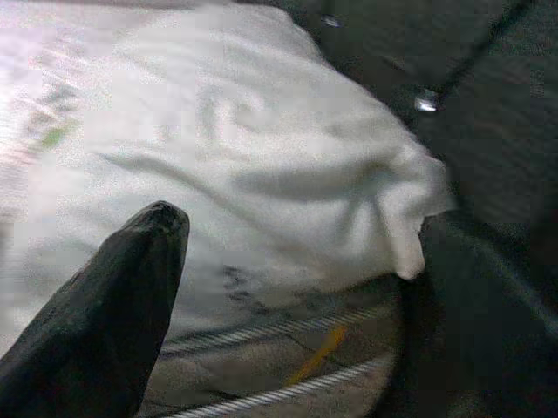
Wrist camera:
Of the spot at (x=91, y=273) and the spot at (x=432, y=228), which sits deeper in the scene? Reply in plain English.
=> Looking at the spot at (x=91, y=273) and the spot at (x=432, y=228), the one further back is the spot at (x=432, y=228).
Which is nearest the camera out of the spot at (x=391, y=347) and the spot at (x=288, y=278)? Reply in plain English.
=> Of the spot at (x=391, y=347) and the spot at (x=288, y=278), nearest the camera position is the spot at (x=288, y=278).
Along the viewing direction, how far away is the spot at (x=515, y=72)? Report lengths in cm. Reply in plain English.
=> In camera coordinates, the spot at (x=515, y=72) has a depth of 21.9 cm.
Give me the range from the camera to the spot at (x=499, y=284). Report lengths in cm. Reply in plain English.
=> From the viewpoint of this photo, the spot at (x=499, y=284) is 6.7 cm away.
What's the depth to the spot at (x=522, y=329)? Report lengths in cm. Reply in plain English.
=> The spot at (x=522, y=329) lies at roughly 6.3 cm from the camera.
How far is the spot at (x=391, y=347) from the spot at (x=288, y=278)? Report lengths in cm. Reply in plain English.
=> The distance from the spot at (x=391, y=347) to the spot at (x=288, y=278) is 14.2 cm.
